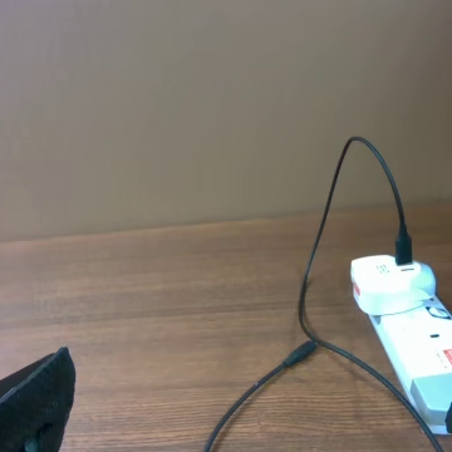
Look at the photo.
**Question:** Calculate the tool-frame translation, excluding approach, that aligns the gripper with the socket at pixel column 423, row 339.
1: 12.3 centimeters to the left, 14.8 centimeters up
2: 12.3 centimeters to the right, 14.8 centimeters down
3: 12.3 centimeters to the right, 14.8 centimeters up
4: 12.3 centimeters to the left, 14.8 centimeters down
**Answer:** 2: 12.3 centimeters to the right, 14.8 centimeters down

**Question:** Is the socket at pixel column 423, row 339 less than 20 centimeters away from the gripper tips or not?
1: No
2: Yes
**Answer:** 1: No

